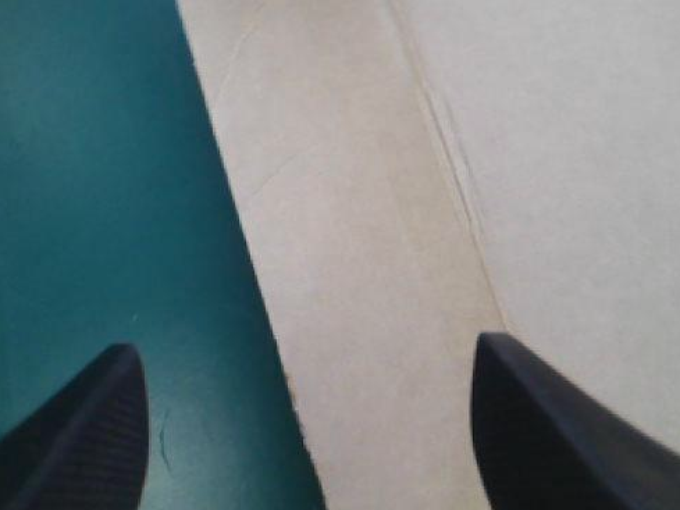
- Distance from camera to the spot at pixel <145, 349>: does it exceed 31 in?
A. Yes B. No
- B.
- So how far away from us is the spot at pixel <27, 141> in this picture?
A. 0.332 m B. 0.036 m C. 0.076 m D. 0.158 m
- A.
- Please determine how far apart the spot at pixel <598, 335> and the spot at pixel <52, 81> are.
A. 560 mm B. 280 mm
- B.
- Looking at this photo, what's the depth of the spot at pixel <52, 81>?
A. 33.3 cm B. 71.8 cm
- A.
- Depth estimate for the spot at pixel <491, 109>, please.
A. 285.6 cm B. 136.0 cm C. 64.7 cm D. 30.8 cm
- D.
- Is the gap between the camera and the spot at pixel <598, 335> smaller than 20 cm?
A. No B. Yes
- A.
